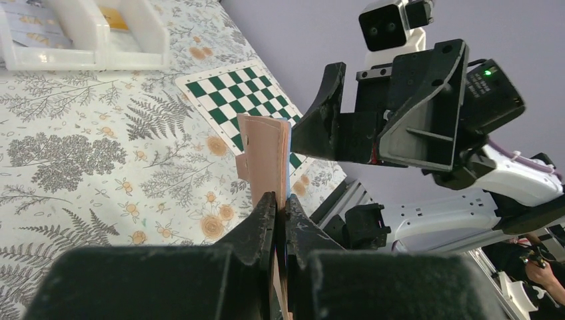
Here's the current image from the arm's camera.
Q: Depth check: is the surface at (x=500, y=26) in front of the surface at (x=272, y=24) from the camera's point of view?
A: yes
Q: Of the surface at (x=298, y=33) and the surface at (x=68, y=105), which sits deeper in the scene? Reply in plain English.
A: From the camera's viewpoint, the farther of the surface at (x=298, y=33) and the surface at (x=68, y=105) is the surface at (x=298, y=33).
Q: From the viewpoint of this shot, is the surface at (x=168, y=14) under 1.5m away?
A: yes
